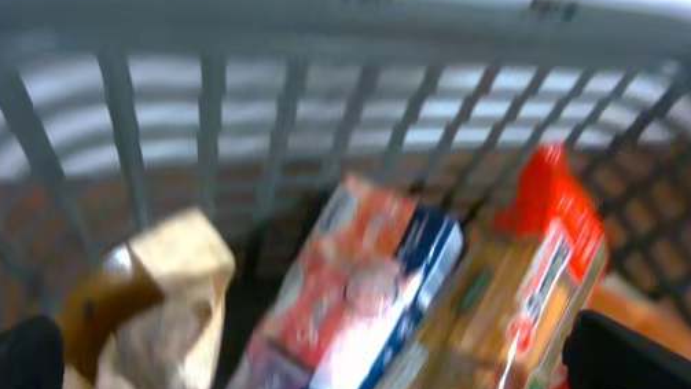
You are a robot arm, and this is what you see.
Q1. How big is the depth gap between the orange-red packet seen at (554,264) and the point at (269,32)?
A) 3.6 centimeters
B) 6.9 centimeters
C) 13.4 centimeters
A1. B)

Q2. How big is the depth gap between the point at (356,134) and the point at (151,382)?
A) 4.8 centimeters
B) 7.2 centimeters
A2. A)

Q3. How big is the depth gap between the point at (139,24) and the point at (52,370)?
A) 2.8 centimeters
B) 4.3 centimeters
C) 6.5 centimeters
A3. C)

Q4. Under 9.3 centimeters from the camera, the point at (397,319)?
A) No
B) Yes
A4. A)

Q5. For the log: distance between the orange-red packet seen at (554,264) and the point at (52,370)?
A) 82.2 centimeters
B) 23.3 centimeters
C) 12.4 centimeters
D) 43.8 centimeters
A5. B)

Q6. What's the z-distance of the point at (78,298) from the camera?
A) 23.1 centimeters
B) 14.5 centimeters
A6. A)

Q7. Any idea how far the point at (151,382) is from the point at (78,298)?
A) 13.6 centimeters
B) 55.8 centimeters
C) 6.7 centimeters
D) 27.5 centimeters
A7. C)

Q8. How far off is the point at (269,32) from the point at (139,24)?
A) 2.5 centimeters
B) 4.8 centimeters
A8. B)

